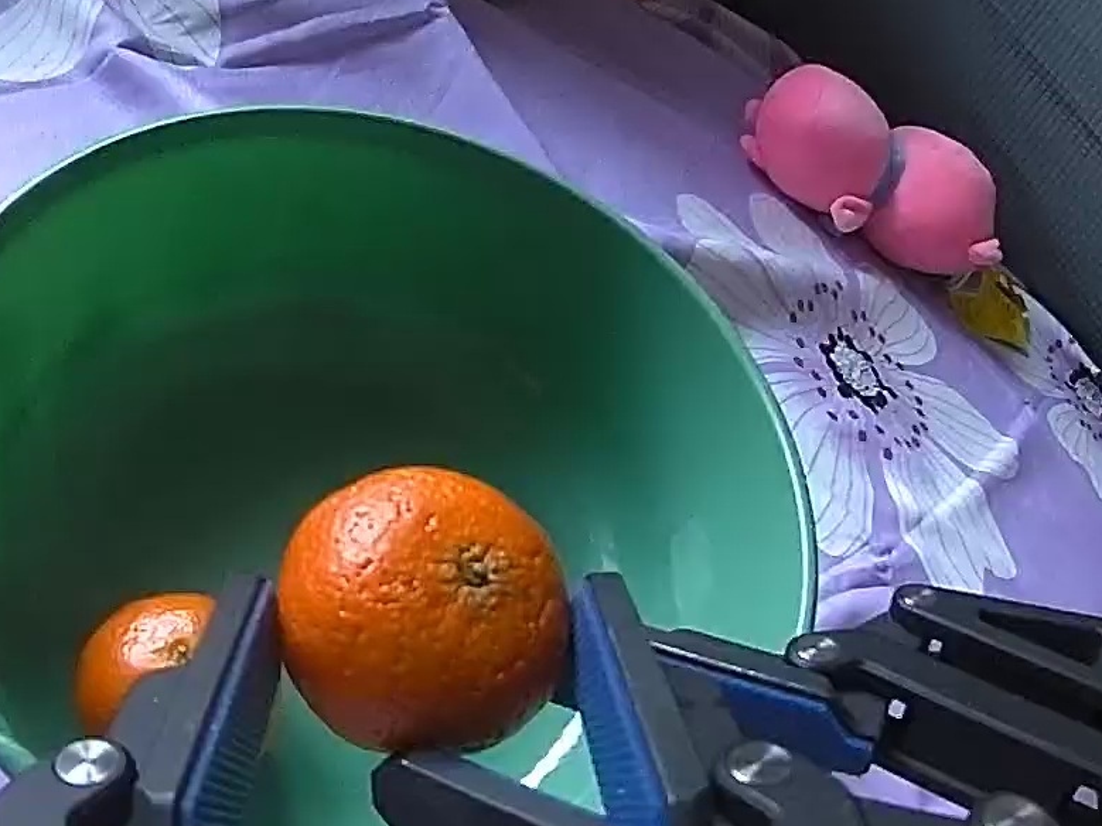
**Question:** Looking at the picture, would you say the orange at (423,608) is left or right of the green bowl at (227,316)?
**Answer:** right

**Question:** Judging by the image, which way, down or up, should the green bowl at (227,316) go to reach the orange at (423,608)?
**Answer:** down

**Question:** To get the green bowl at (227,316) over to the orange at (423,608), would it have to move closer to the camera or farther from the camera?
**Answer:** closer

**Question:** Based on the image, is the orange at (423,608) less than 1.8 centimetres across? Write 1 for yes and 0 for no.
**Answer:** 0

